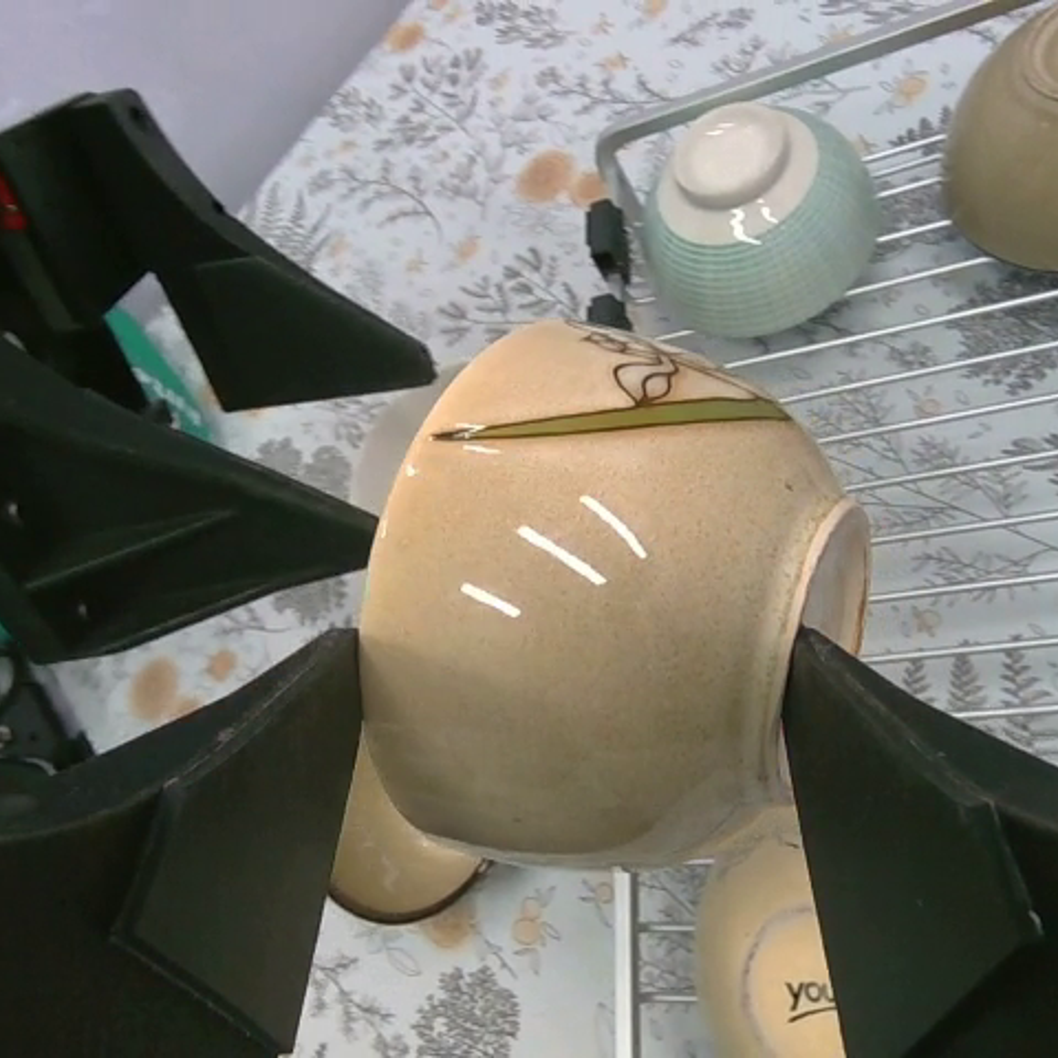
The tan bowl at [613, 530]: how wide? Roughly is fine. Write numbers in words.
seventy millimetres

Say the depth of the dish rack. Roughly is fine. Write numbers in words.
three hundred sixty-six millimetres

